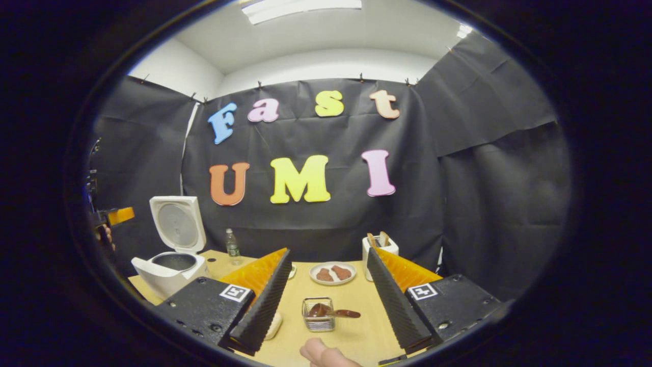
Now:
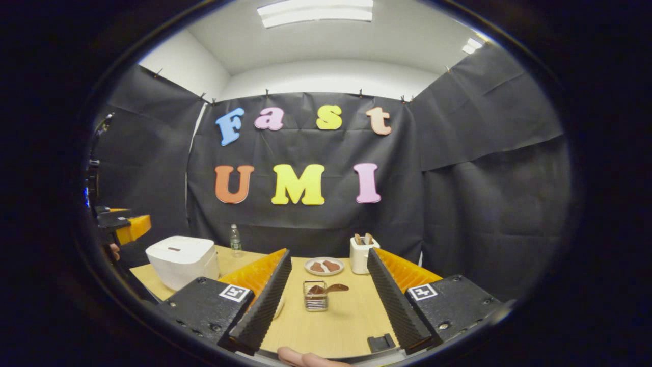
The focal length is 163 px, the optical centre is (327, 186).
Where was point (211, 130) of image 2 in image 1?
[203, 129]
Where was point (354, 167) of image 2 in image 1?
[362, 155]
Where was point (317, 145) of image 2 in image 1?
[317, 134]
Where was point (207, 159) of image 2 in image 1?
[201, 160]
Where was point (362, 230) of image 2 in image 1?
[376, 228]
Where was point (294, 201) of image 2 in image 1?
[296, 198]
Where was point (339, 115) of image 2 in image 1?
[340, 100]
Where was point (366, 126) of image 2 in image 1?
[371, 110]
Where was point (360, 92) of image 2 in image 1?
[361, 76]
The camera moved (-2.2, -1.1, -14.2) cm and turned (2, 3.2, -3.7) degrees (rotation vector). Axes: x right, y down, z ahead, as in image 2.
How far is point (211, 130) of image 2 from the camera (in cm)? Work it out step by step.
In image 1: (203, 129)
Lens distortion: too large to triangulate
Depth by eye ≈ 108.3 cm
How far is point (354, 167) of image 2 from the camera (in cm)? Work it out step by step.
In image 1: (362, 155)
Lens distortion: small
With the camera's turn undone = (362, 155) rotated by (-2, -3.2, 3.7) degrees = (354, 163)
Shift in y = 163 − 167 = -4 px, too small to triangulate
Depth by eye ≈ 111.1 cm
